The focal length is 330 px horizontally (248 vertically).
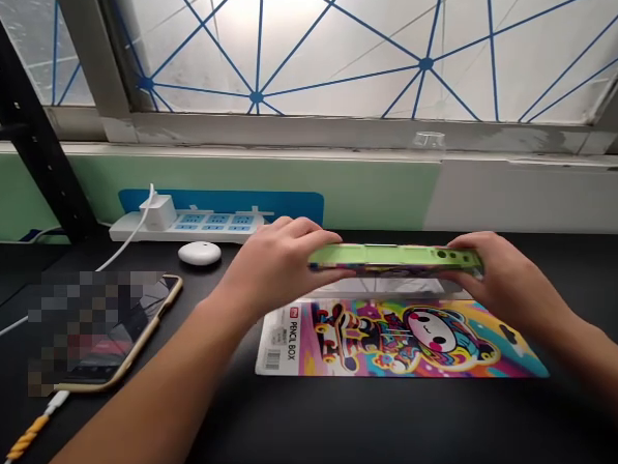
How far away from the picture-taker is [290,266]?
30.2cm

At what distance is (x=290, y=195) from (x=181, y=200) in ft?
0.627

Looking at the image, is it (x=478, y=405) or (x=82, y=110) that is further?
(x=82, y=110)

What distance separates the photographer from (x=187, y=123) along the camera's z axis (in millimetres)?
522

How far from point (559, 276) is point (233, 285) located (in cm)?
66.3

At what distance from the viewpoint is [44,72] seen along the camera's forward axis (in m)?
0.495

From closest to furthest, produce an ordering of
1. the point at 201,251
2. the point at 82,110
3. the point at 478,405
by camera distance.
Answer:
the point at 478,405 → the point at 201,251 → the point at 82,110

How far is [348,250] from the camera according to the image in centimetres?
35.0

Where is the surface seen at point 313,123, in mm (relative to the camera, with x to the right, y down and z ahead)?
(8, -246, 529)

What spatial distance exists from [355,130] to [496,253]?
13.77 inches

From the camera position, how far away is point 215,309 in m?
0.289

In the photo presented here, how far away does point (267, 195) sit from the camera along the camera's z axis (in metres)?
0.568

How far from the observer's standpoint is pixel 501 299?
0.320 m

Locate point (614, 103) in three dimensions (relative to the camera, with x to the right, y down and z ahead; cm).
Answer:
(50.5, -28.0, 49.9)

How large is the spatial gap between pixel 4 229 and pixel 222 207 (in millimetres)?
414

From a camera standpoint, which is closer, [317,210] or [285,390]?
[285,390]

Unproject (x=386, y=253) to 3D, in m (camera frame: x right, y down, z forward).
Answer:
(0.083, 0.029, 0.356)

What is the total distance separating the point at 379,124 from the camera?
531 millimetres

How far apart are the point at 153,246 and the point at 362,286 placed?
451mm

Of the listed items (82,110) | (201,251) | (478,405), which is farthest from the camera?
(82,110)

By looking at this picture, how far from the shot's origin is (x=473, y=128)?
54.0 cm

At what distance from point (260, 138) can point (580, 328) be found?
511 mm
